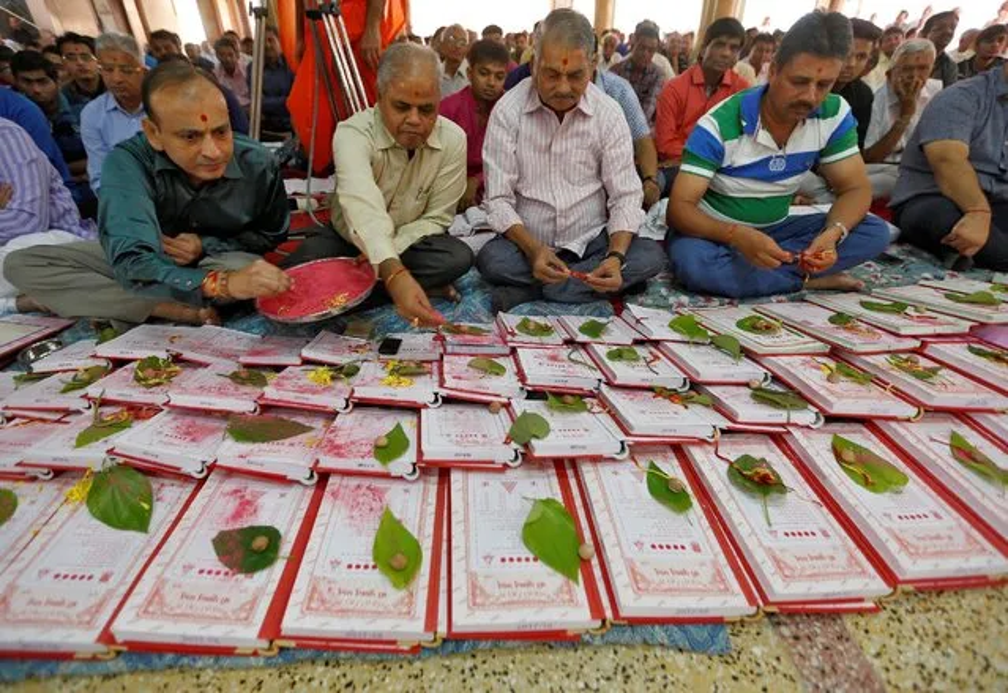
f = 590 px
(1) Let's figure out how wide the red and white ledger book seen at 207,583 is.
Solution: 0.20 meters
(2) Okay, and how long is the man in cream shirt seen at 399,188?
Solution: 0.71 meters
(3) Please, the length of the man sitting cross-legged seen at 562,180?
Solution: 0.84 meters
(4) How far does the man in striped polo shirt seen at 769,180 extend at its longest?
Solution: 0.86 meters
